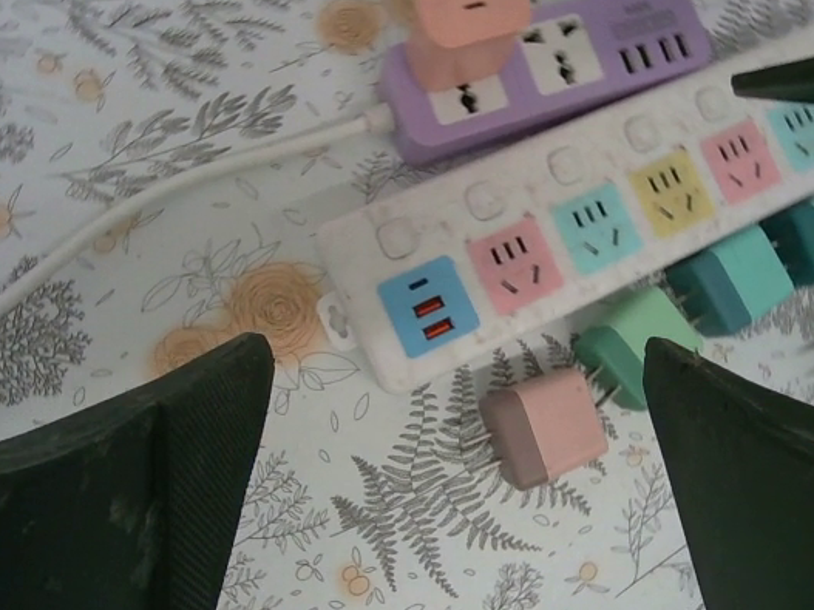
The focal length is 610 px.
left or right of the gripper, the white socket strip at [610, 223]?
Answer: right
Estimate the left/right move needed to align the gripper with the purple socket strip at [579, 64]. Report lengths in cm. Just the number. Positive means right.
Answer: 5.7
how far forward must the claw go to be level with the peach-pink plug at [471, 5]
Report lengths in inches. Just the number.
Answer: 5.6
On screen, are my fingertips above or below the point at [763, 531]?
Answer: above
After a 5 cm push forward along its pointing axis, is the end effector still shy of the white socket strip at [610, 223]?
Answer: yes
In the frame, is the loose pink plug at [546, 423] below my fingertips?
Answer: yes
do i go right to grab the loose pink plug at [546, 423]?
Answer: yes
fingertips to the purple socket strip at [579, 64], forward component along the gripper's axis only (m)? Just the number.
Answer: 0.173
